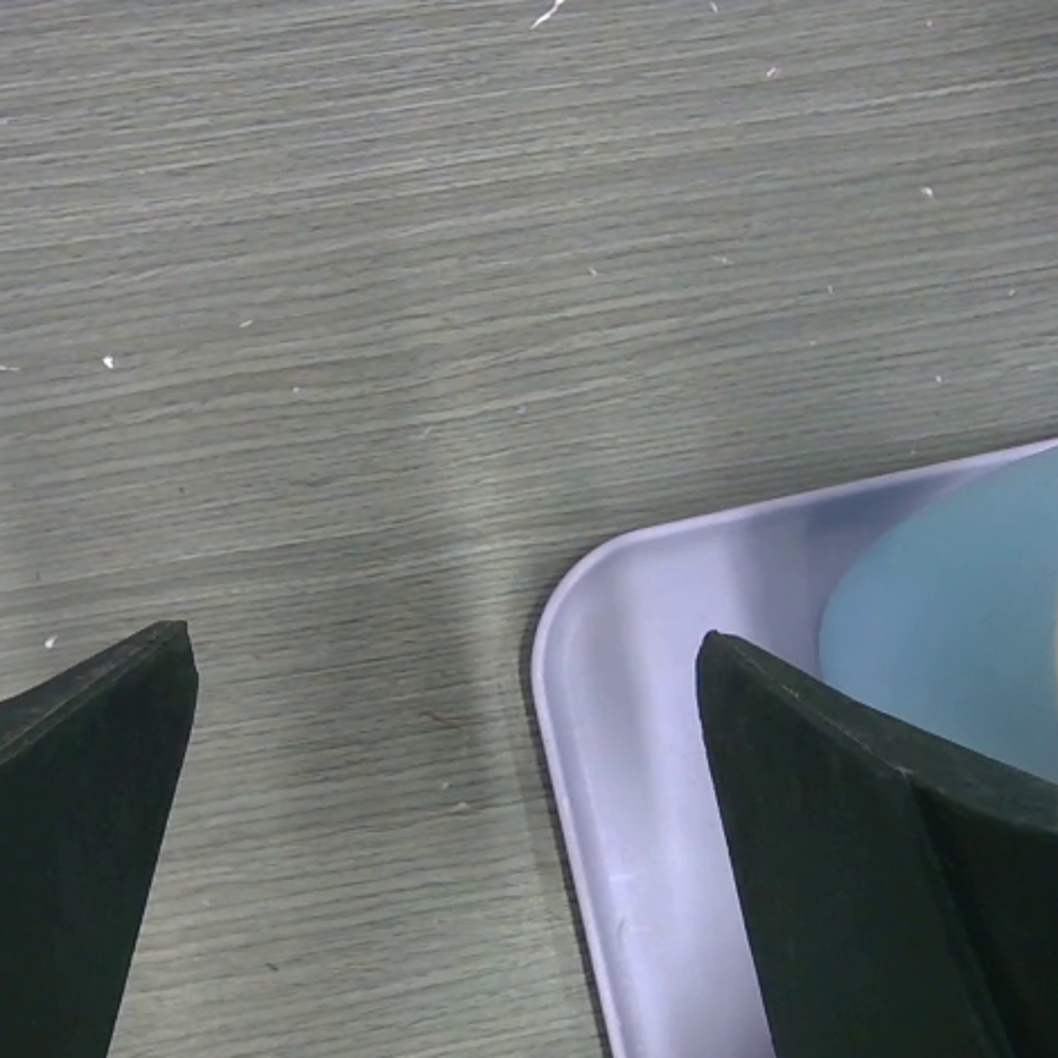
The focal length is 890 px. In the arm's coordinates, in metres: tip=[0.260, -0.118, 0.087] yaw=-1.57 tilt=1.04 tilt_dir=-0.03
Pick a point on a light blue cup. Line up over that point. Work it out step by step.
Light blue cup: pixel (948, 630)
Where the gripper would land: (432, 658)
Offset right in the image ≈ 0.087 m
Offset up in the image ≈ 0.003 m
Image right, in the arm's axes = (cos(yaw), sin(yaw)) = (cos(-1.57), sin(-1.57)) = (0.001, -1.000)
Image up, in the arm's axes = (-sin(yaw), cos(yaw)) = (1.000, 0.001)
Move = offset right × image right + offset up × image up = 0.087 × (0.001, -1.000) + 0.003 × (1.000, 0.001) = (0.003, -0.087) m
Target = tip + move = (0.260, -0.118) + (0.003, -0.087) = (0.263, -0.205) m
Distance to move = √(0.003² + (-0.087)²) = 0.087 m
Lined up before the move (within 0.02 m)? 0.087 ≥ 0.02, so no
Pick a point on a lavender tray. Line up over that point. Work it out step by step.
Lavender tray: pixel (754, 574)
Where the gripper would land: (432, 658)
Offset right in the image ≈ 0.081 m
Offset up in the image ≈ 0.022 m
Image right, in the arm's axes = (cos(yaw), sin(yaw)) = (cos(-1.57), sin(-1.57)) = (0.001, -1.000)
Image up, in the arm's axes = (-sin(yaw), cos(yaw)) = (1.000, 0.001)
Move = offset right × image right + offset up × image up = 0.081 × (0.001, -1.000) + 0.022 × (1.000, 0.001) = (0.022, -0.081) m
Target = tip + move = (0.260, -0.118) + (0.022, -0.081) = (0.282, -0.199) m
Distance to move = √(0.022² + (-0.081)²) = 0.084 m
Lined up before the move (within 0.02 m)? 0.084 ≥ 0.02, so no
